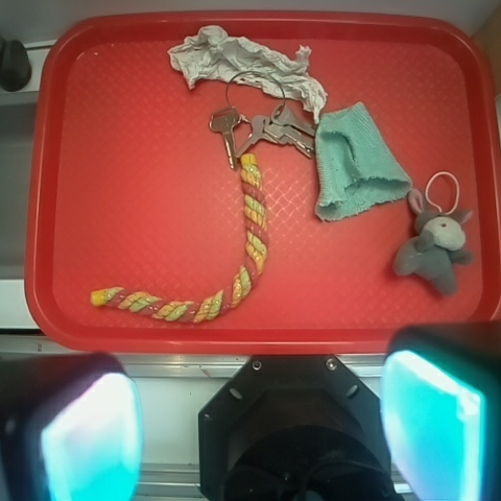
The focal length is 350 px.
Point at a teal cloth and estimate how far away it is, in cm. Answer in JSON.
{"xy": [357, 168], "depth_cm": 27.1}
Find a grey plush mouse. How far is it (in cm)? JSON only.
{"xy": [433, 245], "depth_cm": 25.4}
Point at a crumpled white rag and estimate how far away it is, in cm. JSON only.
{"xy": [242, 57], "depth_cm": 28.6}
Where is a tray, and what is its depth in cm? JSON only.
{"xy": [122, 157], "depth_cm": 29.2}
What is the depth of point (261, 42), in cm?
30.1
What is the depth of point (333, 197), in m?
0.264
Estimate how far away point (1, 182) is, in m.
0.297
